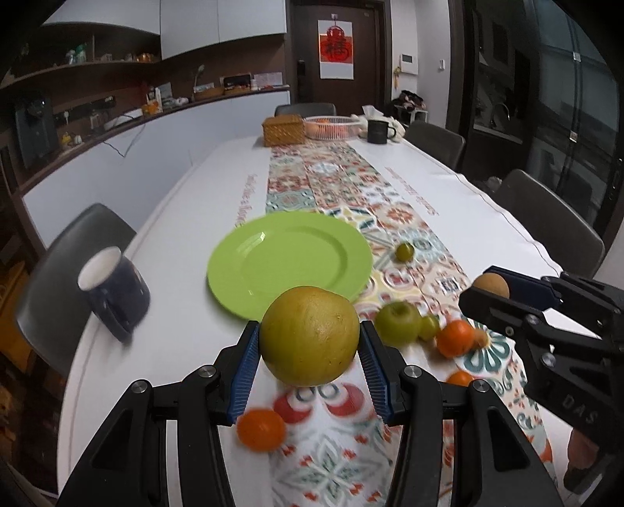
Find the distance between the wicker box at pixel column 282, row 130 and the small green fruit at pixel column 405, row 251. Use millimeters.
724 millimeters.
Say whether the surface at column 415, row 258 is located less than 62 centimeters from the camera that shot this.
Yes.
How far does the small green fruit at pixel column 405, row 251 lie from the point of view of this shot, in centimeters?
31.5 centimeters.
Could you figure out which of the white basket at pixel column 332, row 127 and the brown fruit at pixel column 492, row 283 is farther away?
The white basket.
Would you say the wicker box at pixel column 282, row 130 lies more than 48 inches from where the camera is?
No.
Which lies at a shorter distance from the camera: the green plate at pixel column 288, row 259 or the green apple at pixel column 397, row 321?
The green apple.
